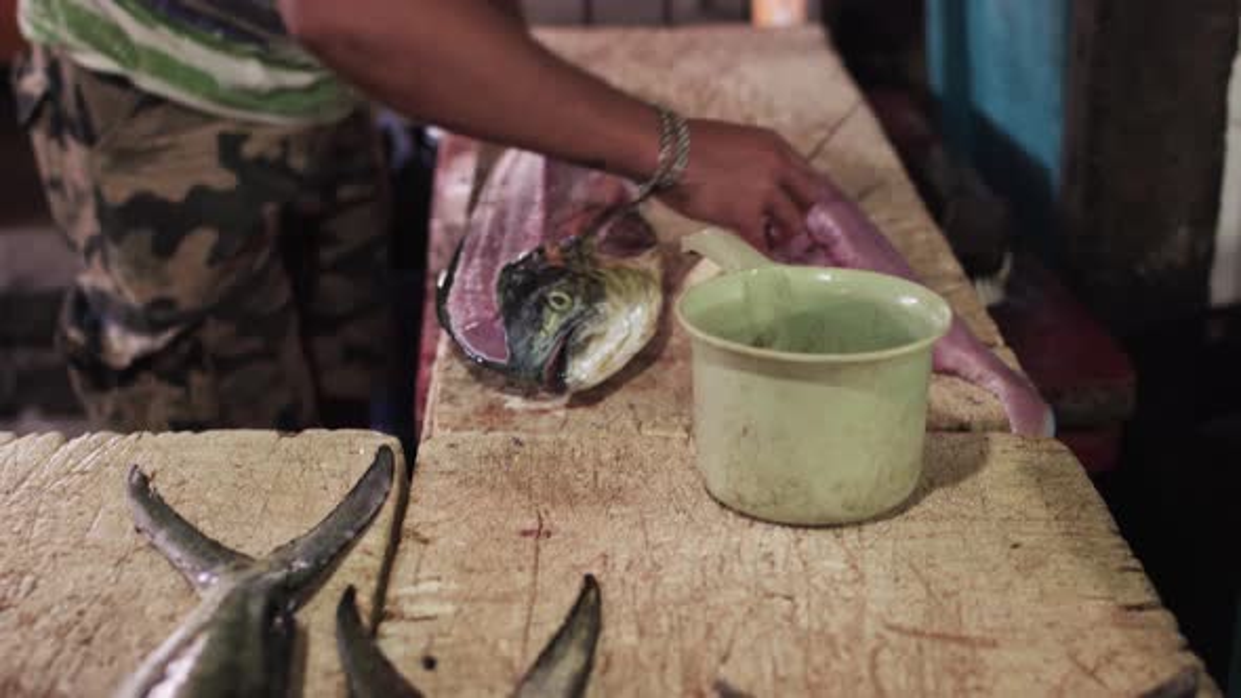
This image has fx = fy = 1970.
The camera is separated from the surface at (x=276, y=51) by 65.5 inches.
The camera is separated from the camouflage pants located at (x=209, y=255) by 68.7 inches.
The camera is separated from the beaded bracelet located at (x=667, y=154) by 57.3 inches.
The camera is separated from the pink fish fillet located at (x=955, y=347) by 52.7 inches.
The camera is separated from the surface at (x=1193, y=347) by 69.3 inches.
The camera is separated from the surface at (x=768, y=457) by 45.2 inches.
